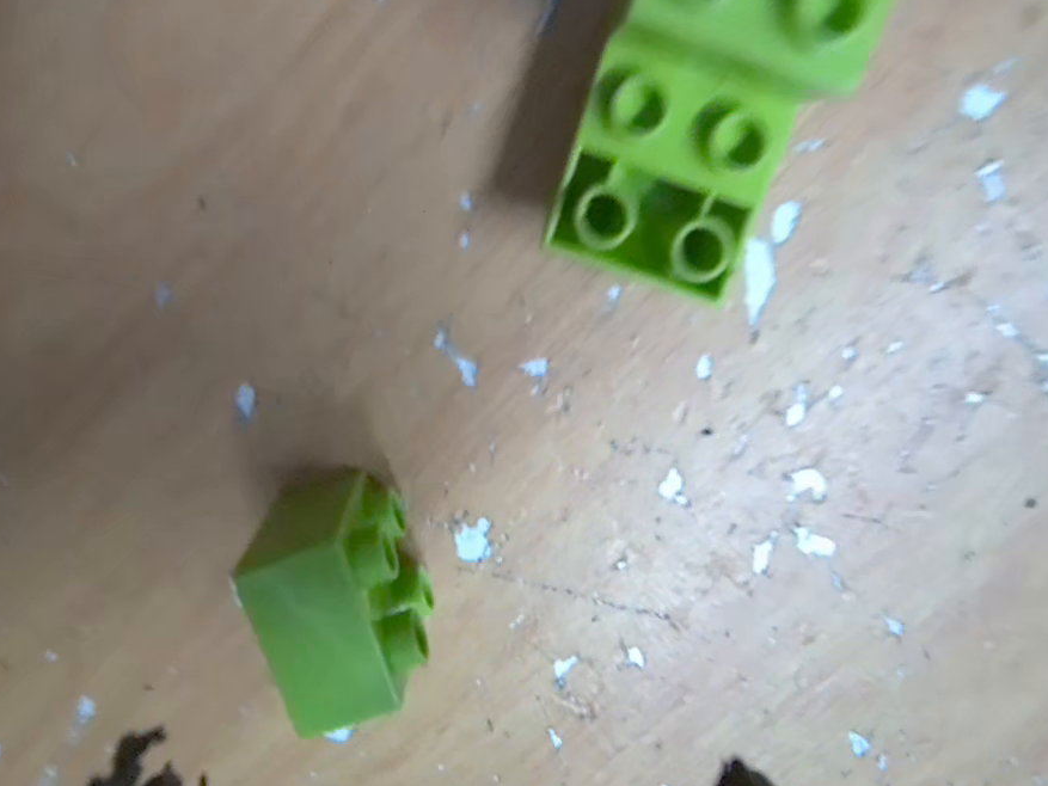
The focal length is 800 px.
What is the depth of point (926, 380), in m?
0.15
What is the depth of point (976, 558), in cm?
15.9
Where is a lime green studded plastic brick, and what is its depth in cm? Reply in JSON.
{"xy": [333, 594], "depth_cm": 13.7}
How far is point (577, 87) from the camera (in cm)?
14.4
